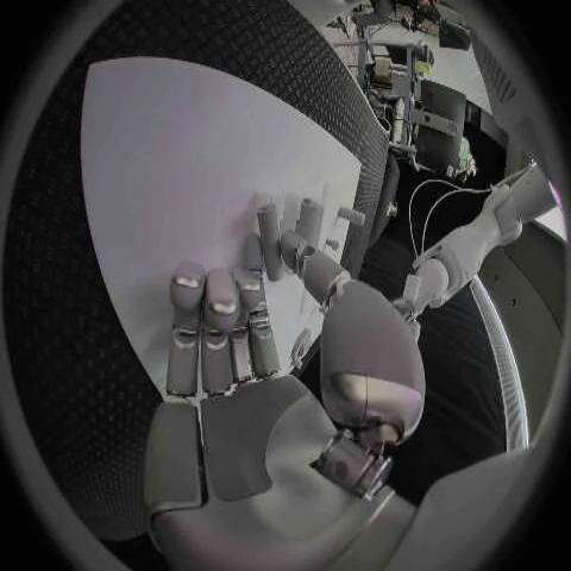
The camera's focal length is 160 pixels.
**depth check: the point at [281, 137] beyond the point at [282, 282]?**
no

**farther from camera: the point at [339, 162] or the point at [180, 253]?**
point at [339, 162]

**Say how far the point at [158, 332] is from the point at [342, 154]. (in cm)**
27.2

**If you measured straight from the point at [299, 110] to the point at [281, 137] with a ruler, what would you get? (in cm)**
3.5

